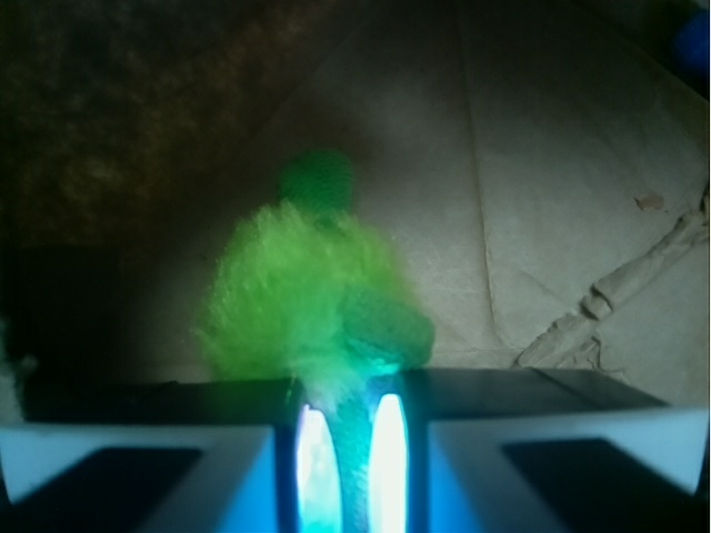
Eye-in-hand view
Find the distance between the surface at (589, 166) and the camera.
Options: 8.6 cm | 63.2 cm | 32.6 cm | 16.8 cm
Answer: 8.6 cm
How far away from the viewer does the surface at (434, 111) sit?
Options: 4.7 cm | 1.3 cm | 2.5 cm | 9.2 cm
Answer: 9.2 cm
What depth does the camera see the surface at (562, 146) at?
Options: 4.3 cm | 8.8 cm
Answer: 8.8 cm
